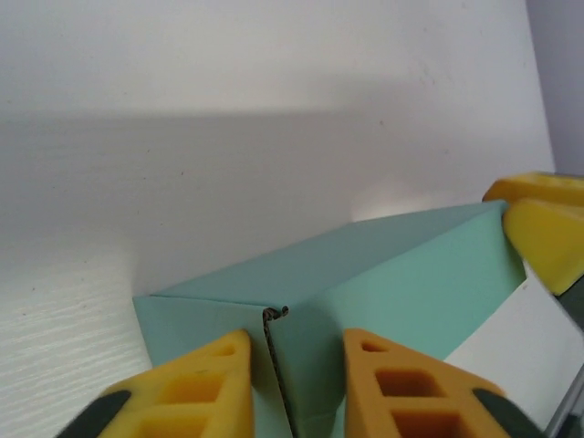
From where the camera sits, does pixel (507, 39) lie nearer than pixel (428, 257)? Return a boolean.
False
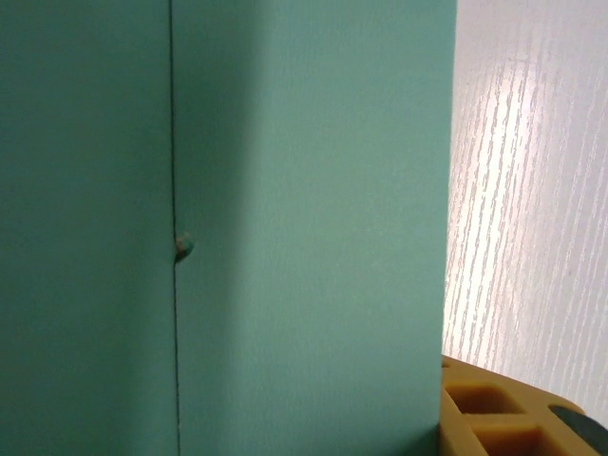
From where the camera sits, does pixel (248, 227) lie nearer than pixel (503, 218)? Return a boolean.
True
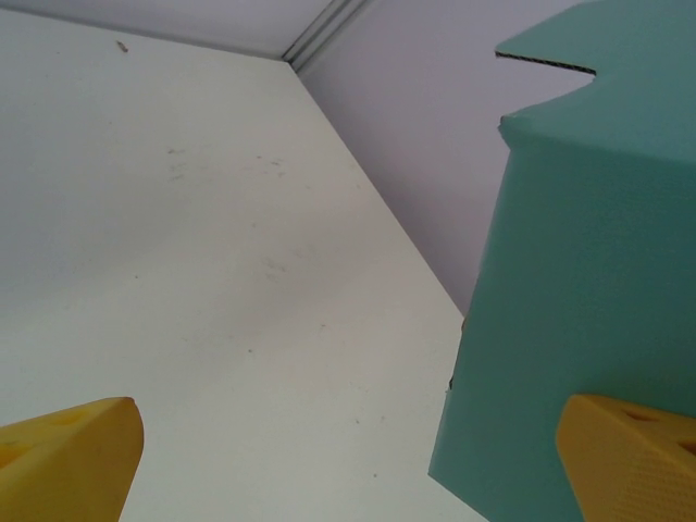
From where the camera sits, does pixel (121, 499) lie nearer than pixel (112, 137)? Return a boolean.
True
